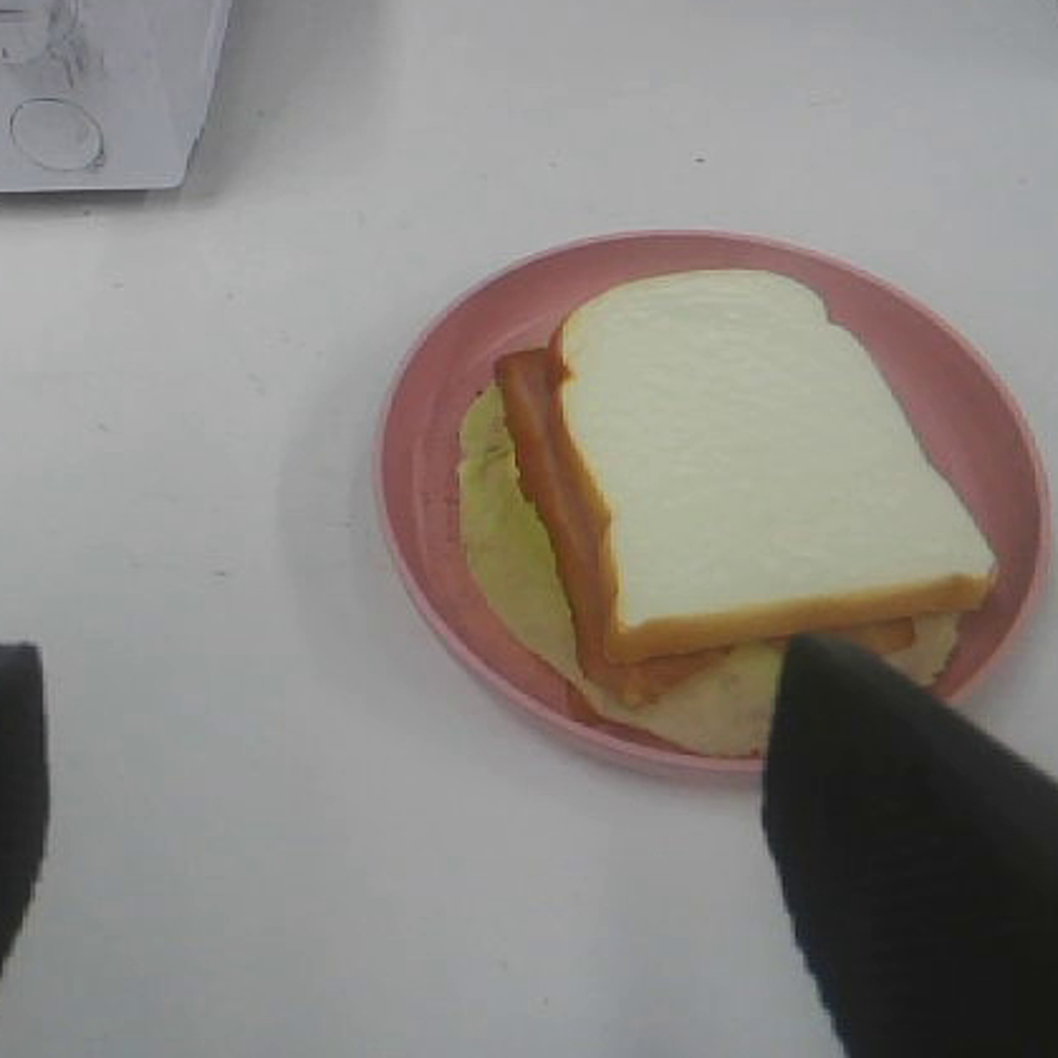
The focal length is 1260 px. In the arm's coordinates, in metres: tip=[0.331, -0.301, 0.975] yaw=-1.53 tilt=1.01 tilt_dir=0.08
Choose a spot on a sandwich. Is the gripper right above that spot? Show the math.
Sandwich: pixel (736, 481)
Where the gripper would land: below the image
Gap right in the image ~ 0.089 m
Gap up in the image ~ 0.152 m
Image right, in the arm's axes = (cos(yaw), sin(yaw)) = (cos(-1.53), sin(-1.53)) = (0.041, -0.999)
Image up, in the arm's axes = (-sin(yaw), cos(yaw)) = (0.999, 0.041)
Move = gap right * image right + gap up * image up = 0.089 * (0.041, -0.999) + 0.152 * (0.999, 0.041) = (0.155, -0.083) m
Goal = tip + move = (0.331, -0.301) + (0.155, -0.083) = (0.486, -0.384) m
Distance to move = sqrt(0.155**2 + (-0.083)**2) = 0.176 m
Lined up (within 0.02 m)? 0.176 >= 0.02, so no
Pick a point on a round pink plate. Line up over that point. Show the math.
Round pink plate: pixel (433, 387)
Where the gripper would land: below the image
Gap right in the image ~ 0.003 m
Gap up in the image ~ 0.219 m
Image right, in the arm's axes = (cos(yaw), sin(yaw)) = (cos(-1.53), sin(-1.53)) = (0.041, -0.999)
Image up, in the arm's axes = (-sin(yaw), cos(yaw)) = (0.999, 0.041)
Move = gap right * image right + gap up * image up = 0.003 * (0.041, -0.999) + 0.219 * (0.999, 0.041) = (0.219, 0.006) m
Goal = tip + move = (0.331, -0.301) + (0.219, 0.006) = (0.550, -0.295) m
Distance to move = sqrt(0.219**2 + 0.006**2) = 0.219 m
Lined up already (within 0.02 m)? 0.219 >= 0.02, so no
